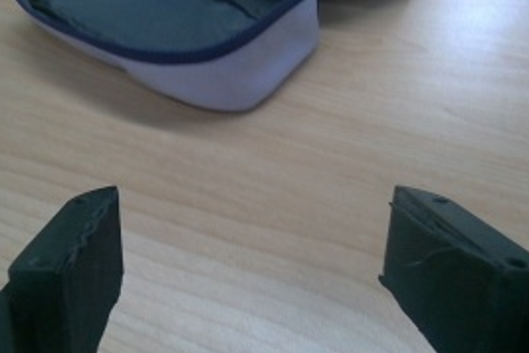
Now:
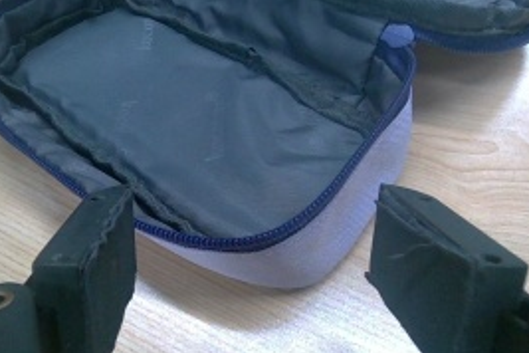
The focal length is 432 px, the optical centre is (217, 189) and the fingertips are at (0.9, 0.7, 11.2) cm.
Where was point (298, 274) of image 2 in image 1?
[237, 94]
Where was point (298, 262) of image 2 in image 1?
[236, 81]
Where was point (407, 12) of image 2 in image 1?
out of view
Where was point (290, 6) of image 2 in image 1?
out of view
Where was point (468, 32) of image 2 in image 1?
out of view
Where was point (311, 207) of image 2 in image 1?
[240, 35]
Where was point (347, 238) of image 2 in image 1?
[272, 78]
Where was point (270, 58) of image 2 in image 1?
out of view
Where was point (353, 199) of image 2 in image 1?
[273, 48]
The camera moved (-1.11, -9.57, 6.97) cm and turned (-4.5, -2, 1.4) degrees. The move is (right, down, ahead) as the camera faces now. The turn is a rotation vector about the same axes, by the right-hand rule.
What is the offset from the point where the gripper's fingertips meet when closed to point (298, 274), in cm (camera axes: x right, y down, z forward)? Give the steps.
Same point in image 1: (237, 94)
Lens distortion: small
With the camera's turn undone = (237, 94) rotated by (4.5, 2, -1.4) degrees = (250, 57)
Shift in y = 57 - 274 = -217 px
Pixels from centre = 57 - 189 = -132 px
Depth = (focal length * move down - pixels from centre * move ahead) / shift = (432 * (-9.57) - (-132) * 6.97) / (-217) = (-4134.24 - (-920.04)) / (-217) = -3214.2 / (-217) = 14.8 cm
Right of the camera = (x - centre x) * depth / focal length = (298 - 217) * 14.8 / 432 = 2.8 cm
Down from the camera = (y - centre y) * depth / focal length = (274 - 189) * 14.8 / 432 = 2.9 cm
From the fingertips = (right, down, depth) - fingertips = (2.8, 2.9, 14.8) - (0.9, 0.7, 11.2) = (1.9, 2.2, 3.6) cm
Would the fingertips close on that exact spot? no
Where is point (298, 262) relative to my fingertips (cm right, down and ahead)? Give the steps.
Same point in image 1: (236, 81)
Lens distortion: small
With the camera's turn undone = (236, 81) rotated by (4.5, 2, -1.4) degrees = (249, 43)
Shift in y = 43 - 262 = -219 px
Pixels from centre = 43 - 189 = -146 px
Depth = (focal length * move down - pixels from centre * move ahead) / shift = (432 * (-9.57) - (-146) * 6.97) / (-219) = (-4134.24 - (-1017.62)) / (-219) = -3116.62 / (-219) = 14.2 cm
Right of the camera = (x - centre x) * depth / focal length = (298 - 217) * 14.2 / 432 = 2.7 cm
Down from the camera = (y - centre y) * depth / focal length = (262 - 189) * 14.2 / 432 = 2.4 cm
From the fingertips = (right, down, depth) - fingertips = (2.7, 2.4, 14.2) - (0.9, 0.7, 11.2) = (1.8, 1.7, 3.0) cm
Would the fingertips close on that exact spot? no
